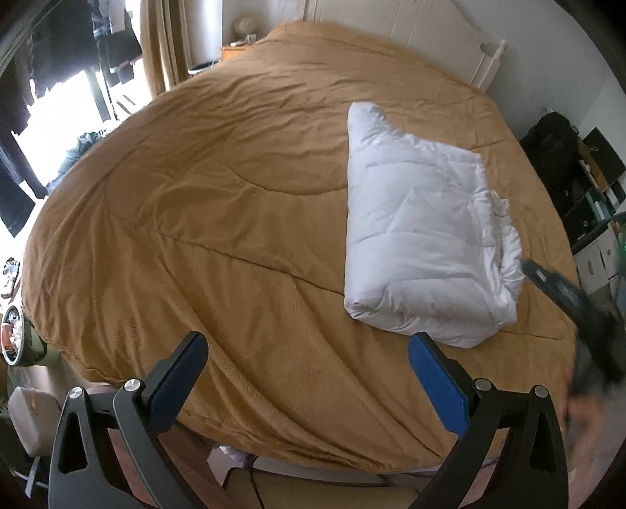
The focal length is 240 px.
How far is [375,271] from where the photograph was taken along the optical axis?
0.843 ft

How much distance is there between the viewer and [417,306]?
0.25 m

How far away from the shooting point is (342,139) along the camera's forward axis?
46.3cm

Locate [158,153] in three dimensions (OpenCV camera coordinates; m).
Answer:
(-0.311, -0.219, 0.395)

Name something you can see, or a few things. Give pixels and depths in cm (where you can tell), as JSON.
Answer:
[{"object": "bright window", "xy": [54, 98]}, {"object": "white quilted garment", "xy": [418, 235], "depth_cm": 26.9}, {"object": "tan bedspread", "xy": [203, 219], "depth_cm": 33.4}]

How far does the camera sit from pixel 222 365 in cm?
23.9

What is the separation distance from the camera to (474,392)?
2.43 inches

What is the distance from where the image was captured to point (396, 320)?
10.73 inches

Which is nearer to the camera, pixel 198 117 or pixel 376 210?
pixel 376 210

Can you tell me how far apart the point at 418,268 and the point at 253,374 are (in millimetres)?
215

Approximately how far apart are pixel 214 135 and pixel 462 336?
574mm

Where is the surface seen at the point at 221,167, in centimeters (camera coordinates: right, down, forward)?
(-15.9, -16.5, 39.3)

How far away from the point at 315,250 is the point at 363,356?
0.15 metres

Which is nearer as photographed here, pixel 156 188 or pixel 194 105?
pixel 156 188

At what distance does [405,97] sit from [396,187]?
65.6cm

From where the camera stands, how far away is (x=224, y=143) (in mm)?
426

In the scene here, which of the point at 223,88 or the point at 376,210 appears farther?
the point at 223,88

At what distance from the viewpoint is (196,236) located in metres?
0.32
